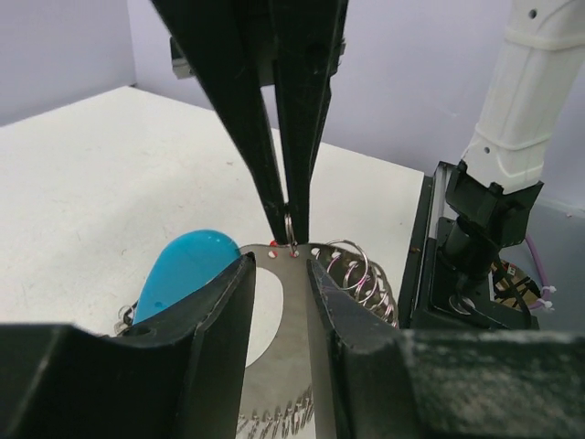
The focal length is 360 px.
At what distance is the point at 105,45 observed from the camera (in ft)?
2.504

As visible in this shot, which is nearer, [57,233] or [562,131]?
[57,233]

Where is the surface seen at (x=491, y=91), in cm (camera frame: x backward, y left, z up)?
(-33.5, -18.9, 12.4)

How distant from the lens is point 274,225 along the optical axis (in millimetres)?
152

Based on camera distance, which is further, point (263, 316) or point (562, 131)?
point (562, 131)

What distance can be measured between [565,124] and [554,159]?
0.062 meters

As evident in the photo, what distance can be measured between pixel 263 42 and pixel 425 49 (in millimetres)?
613

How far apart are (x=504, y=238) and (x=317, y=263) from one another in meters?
0.341

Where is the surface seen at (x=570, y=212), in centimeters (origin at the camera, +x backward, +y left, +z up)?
(-64.1, -50.6, 2.0)

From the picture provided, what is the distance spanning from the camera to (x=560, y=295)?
0.463 m

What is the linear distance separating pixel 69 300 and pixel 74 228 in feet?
0.385

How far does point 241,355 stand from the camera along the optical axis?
0.114m

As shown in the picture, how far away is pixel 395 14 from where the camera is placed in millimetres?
609

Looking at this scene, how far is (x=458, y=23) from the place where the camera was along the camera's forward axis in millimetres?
583

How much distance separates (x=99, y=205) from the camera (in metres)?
0.483

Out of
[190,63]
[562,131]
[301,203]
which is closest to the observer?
[190,63]

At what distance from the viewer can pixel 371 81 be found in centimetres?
68.2

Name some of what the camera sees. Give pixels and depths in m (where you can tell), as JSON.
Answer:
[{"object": "keyring", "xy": [290, 230]}, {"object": "blue tag", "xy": [187, 261], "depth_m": 0.170}]
